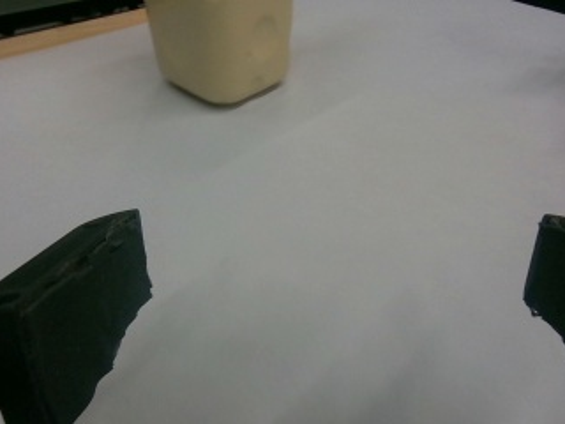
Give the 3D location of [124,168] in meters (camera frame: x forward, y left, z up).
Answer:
(0.234, 0.094, 0.026)

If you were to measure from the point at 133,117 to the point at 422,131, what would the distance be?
0.207 m

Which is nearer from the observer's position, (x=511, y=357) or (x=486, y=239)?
(x=511, y=357)

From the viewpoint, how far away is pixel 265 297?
0.573 ft

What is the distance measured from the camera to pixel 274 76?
29.6cm

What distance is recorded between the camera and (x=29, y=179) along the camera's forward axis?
22.4cm

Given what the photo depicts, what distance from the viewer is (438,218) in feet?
0.701

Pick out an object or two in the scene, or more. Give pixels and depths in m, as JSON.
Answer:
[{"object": "cup", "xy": [221, 45], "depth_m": 0.247}]

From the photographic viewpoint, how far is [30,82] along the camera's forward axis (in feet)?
0.991

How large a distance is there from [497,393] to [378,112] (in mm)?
208

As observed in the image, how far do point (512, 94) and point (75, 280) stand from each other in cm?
36.6

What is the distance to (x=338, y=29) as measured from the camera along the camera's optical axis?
41.1 centimetres

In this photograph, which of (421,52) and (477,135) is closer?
(477,135)

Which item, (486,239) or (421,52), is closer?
(486,239)

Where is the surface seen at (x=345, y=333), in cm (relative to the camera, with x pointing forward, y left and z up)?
(16.4, -2.7, -5.2)

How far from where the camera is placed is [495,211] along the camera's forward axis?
0.721ft

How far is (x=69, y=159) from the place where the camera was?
23.8 cm

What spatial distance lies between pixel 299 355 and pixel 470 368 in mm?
71
